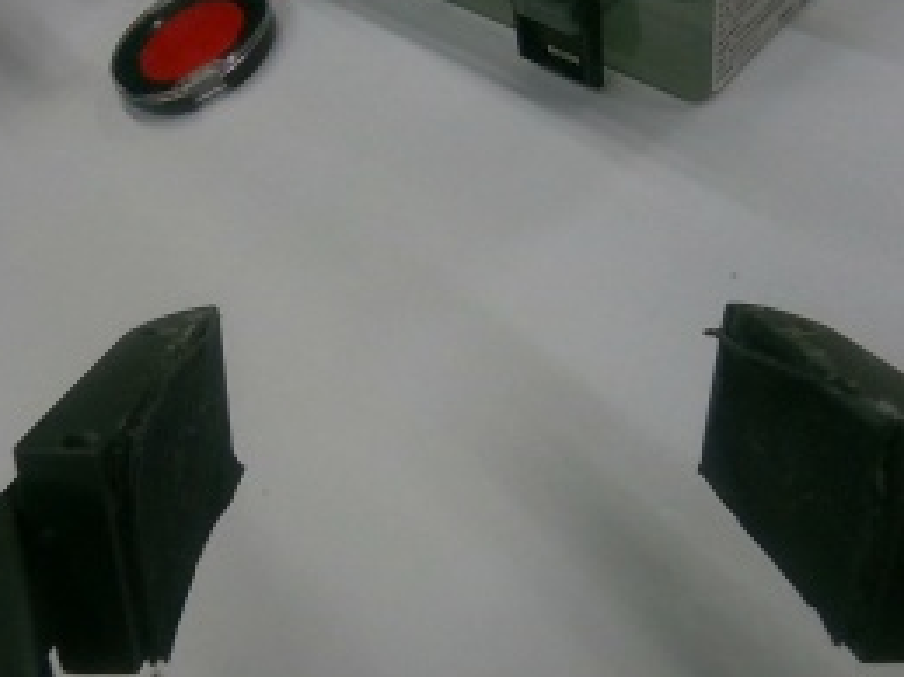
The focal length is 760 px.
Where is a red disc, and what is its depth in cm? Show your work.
Position in the image: (190, 40)
Endpoints: (140, 69), (239, 11)
Size in pixels = sqrt((239 - 140)^2 + (69 - 11)^2) = 115 px
Physical size: about 4.0 cm
Distance from the camera = focal length * physical size / size in pixels = 760 * 4.0 / 115 = 26.4 cm
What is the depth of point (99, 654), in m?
0.07
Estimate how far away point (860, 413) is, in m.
0.07
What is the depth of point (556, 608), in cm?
13.8
